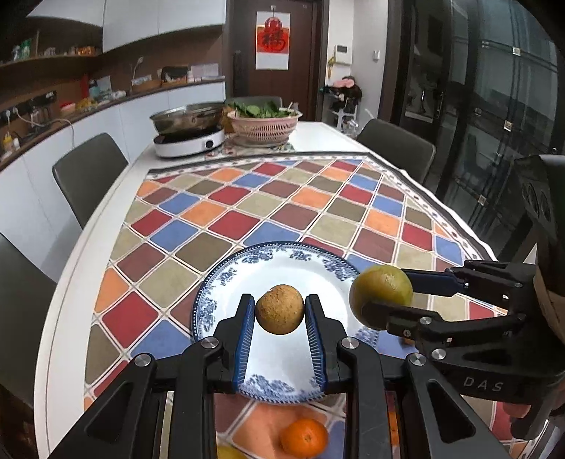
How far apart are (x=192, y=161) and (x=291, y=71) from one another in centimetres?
194.7

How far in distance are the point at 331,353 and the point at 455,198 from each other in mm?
1603

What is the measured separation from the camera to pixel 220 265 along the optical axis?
0.949 ft

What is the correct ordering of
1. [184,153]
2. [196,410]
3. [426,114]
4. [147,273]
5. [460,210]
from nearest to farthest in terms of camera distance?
[196,410], [147,273], [184,153], [460,210], [426,114]

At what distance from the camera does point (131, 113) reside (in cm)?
133.3

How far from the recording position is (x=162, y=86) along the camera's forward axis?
4.544ft

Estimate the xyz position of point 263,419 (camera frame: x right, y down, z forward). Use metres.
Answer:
(-0.017, 0.175, 0.155)

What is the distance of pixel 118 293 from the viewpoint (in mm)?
252

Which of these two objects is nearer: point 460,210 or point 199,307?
point 199,307

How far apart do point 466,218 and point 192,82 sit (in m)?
2.187

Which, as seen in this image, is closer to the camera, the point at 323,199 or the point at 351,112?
the point at 323,199

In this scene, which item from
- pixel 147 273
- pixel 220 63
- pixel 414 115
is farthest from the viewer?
pixel 414 115

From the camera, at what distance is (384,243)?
0.358 metres

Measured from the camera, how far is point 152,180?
1.716 feet

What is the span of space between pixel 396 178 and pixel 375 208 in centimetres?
21.9

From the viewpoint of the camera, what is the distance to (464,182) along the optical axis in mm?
1076

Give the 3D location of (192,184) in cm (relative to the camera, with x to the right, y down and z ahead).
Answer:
(-21.3, -10.9, 50.0)

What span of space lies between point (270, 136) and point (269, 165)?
13.9 cm

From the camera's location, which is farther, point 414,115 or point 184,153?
point 414,115

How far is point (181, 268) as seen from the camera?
29.8 cm

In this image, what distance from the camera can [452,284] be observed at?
0.415 ft

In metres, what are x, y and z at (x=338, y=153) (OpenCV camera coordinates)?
(0.182, -0.248, 0.696)

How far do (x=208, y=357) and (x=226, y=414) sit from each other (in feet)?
0.518
